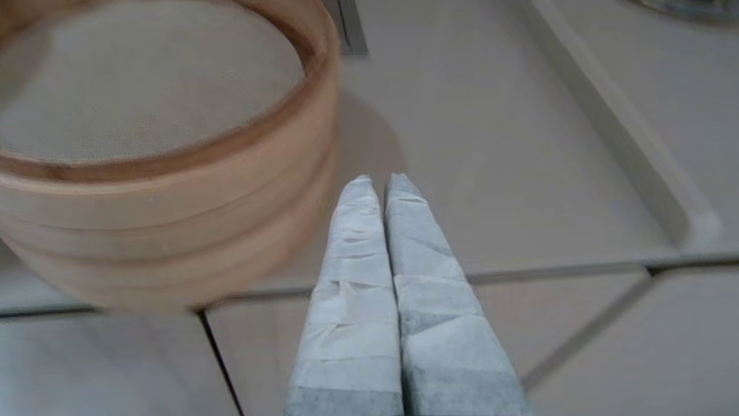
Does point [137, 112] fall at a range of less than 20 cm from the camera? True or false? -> False
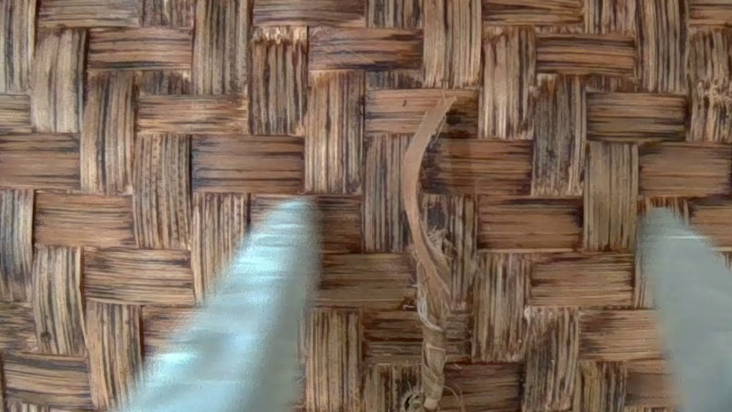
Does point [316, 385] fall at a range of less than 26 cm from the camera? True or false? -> True
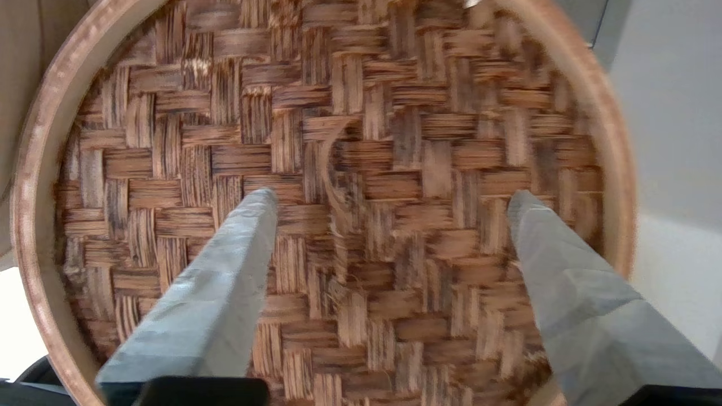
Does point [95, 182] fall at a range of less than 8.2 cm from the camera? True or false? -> False
